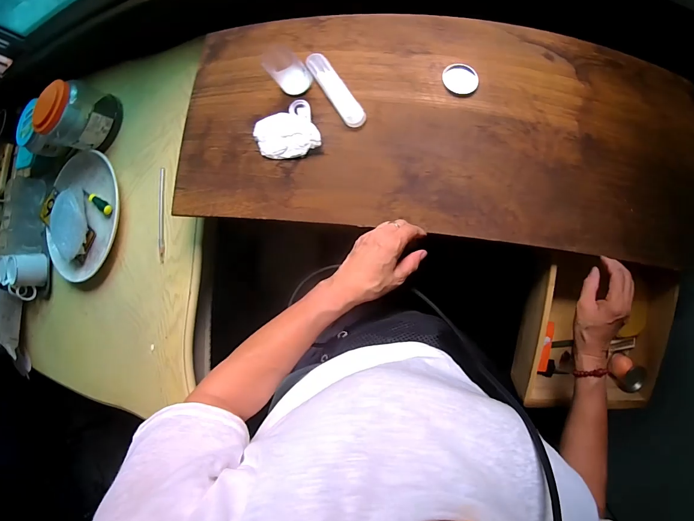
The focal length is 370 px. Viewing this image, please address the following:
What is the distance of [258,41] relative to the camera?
527mm

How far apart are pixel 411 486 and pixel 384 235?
0.281 meters

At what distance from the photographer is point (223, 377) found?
359 millimetres

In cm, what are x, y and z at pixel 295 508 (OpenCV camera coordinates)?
(-2.7, 12.9, 16.0)

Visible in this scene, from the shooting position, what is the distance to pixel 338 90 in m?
0.495

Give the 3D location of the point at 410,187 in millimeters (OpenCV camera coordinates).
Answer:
(84, -97, 480)

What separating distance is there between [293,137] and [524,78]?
1.135 feet

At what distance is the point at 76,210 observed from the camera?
652 millimetres

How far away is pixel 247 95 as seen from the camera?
536mm

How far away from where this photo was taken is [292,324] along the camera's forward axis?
1.269 ft

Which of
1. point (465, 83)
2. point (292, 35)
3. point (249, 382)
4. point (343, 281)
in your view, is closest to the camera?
point (249, 382)

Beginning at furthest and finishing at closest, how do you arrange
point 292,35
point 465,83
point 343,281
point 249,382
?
point 292,35
point 465,83
point 343,281
point 249,382

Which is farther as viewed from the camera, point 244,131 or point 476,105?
point 244,131

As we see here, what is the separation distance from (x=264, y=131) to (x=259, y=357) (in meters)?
0.325

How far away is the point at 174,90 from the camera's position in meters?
0.708

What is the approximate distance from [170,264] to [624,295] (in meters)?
0.753

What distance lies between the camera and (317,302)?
1.304 ft

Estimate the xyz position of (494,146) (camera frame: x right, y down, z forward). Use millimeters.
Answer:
(199, -156, 458)

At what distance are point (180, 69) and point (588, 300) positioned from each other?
3.101 ft

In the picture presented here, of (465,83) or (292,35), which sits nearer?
(465,83)

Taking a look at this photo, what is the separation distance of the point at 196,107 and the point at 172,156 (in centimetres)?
16.3

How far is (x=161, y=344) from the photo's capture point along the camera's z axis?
683 mm

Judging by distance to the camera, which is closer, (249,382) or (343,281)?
(249,382)
